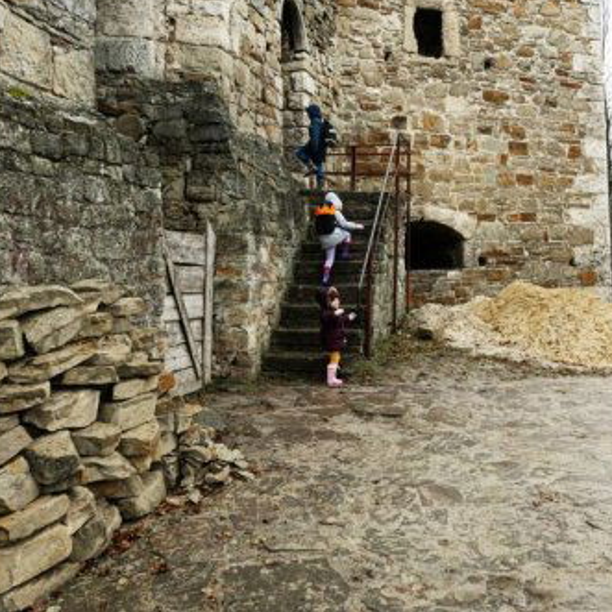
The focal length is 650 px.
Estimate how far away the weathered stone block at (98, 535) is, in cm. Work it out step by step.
Endpoints: (115, 506), (74, 561)
Actual size ≈ 30.3 cm
Apparent size = sqrt((115 - 74)^2 + (561 - 506)^2) = 69 px
Depth = focal length * actual size / apparent size = 650 * 30.3 / 69 = 285.4 cm
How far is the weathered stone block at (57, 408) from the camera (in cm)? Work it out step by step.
Endpoints: (24, 415), (99, 406)
Actual size ≈ 34.0 cm
Apparent size = sqrt((99 - 24)^2 + (415 - 406)^2) = 76 px
Depth = focal length * actual size / apparent size = 650 * 34.0 / 76 = 290.8 cm
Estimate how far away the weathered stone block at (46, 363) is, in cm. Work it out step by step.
Endpoints: (7, 378), (97, 349)
Actual size ≈ 42.4 cm
Apparent size = sqrt((97 - 7)^2 + (378 - 349)^2) = 95 px
Depth = focal length * actual size / apparent size = 650 * 42.4 / 95 = 290.1 cm
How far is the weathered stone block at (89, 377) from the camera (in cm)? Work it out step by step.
Endpoints: (60, 378), (119, 378)
Actual size ≈ 28.1 cm
Apparent size = 119 - 60 = 59 px
Depth = focal length * actual size / apparent size = 650 * 28.1 / 59 = 309.6 cm
